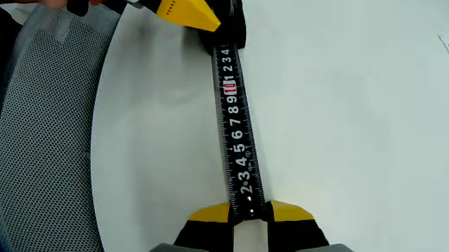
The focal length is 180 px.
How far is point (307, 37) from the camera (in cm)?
17.1
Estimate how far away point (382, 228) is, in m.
0.106
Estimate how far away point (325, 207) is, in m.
0.119
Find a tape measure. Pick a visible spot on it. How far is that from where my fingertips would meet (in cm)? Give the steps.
Where the fingertips would meet: pixel (257, 199), depth ≈ 12.5 cm
Tape measure: pixel (243, 174), depth ≈ 11.8 cm
Ahead = object depth - fingertip depth = 11.8 - 12.5 = -0.7 cm
Right of the fingertips ≈ -1.0 cm
Down from the fingertips ≈ -2.3 cm
Total distance = √(ahead² + right² + down²) = √((-0.7)² + (-1.0)² + (-2.3)²) = 2.6 cm
